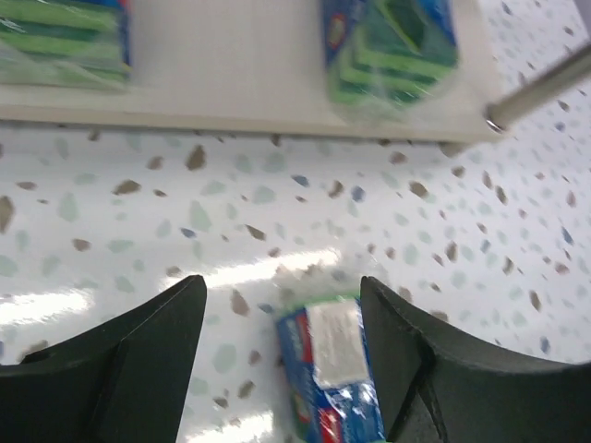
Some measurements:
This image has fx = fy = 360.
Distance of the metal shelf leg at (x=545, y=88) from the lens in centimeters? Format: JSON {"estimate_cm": 28.7}
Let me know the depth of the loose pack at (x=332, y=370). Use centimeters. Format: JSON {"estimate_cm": 22.2}
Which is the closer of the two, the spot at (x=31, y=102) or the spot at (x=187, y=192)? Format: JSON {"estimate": "spot at (x=31, y=102)"}
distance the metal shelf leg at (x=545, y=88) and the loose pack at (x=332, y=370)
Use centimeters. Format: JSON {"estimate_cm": 27.6}
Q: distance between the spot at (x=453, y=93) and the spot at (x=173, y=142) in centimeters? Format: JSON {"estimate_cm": 25.0}
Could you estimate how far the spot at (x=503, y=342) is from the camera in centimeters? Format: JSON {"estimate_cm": 35.2}
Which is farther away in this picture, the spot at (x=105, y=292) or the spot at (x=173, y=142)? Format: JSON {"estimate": "spot at (x=173, y=142)"}
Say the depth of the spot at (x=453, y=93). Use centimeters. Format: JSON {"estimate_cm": 32.4}
